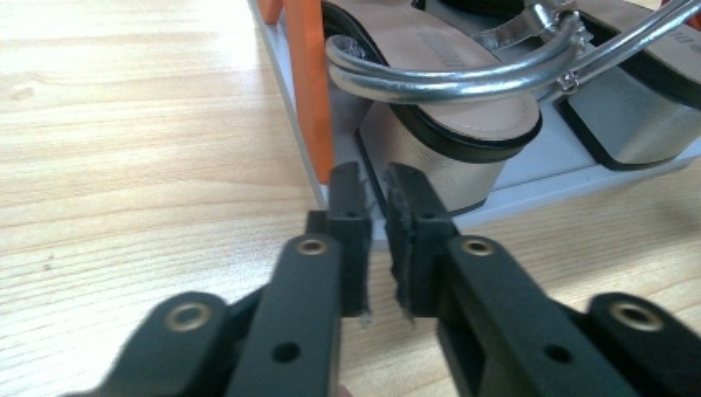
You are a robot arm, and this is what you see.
<question>what's the real distance the point at (176, 57) to the orange post at (309, 81)
Report lengths in m.</question>
<answer>0.103 m</answer>
<question>Which of the two, the point at (162, 105) or the orange post at (309, 81), is further from the camera?</question>
<answer>the point at (162, 105)</answer>
<question>how far away is the point at (162, 105) from the point at (116, 224)
Report lengths in m.</question>
<answer>0.065 m</answer>
<question>What's the distance to the point at (402, 141) from the camera position? Report lengths in m.</question>
<answer>0.122 m</answer>
